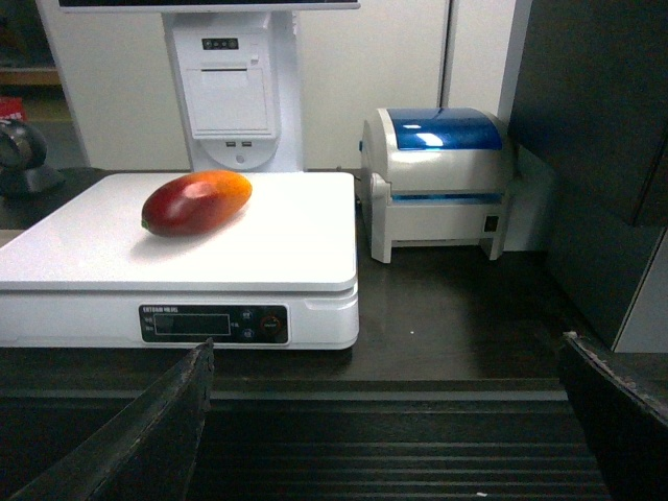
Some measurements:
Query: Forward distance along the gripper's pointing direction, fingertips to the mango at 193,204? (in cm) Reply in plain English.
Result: The fingertips would draw level with the mango at 193,204 after a forward move of 29.5 centimetres.
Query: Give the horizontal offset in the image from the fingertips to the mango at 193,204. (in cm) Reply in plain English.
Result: I need to move sideways to line up with the mango at 193,204, and the move is 15.3 centimetres to the left.
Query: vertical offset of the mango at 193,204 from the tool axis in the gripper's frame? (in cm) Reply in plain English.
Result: The gripper's vertical error to the mango at 193,204, expressed in its own frame, is 8.5 centimetres down.
